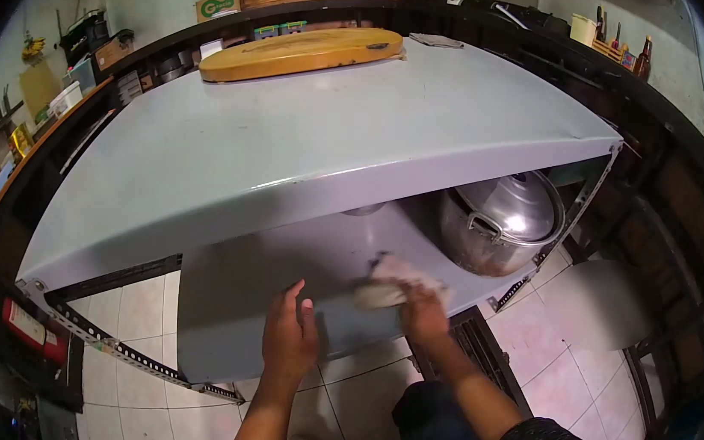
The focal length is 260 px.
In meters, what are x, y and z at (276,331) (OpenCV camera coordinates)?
(-0.101, 0.148, 0.318)

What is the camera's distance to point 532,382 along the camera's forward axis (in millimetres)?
609

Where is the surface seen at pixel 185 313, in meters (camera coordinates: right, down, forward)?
(-0.413, 0.228, 0.526)

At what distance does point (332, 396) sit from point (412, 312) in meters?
0.417

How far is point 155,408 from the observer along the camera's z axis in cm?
53.7

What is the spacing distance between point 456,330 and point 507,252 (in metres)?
0.424

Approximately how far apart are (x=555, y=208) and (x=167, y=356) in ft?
4.218

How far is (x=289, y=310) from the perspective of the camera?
33.7 centimetres

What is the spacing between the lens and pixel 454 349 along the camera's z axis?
0.411m

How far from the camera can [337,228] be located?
69.2 centimetres

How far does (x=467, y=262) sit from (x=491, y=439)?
390 mm

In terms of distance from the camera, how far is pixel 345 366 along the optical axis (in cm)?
71.6

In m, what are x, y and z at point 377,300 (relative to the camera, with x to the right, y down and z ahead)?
(0.053, 0.164, 0.519)

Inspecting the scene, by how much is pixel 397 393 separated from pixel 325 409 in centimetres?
22.0

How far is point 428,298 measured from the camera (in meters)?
0.508

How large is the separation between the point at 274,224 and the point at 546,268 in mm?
1135

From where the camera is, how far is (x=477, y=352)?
2.433 feet

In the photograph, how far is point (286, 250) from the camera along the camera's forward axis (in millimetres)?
636
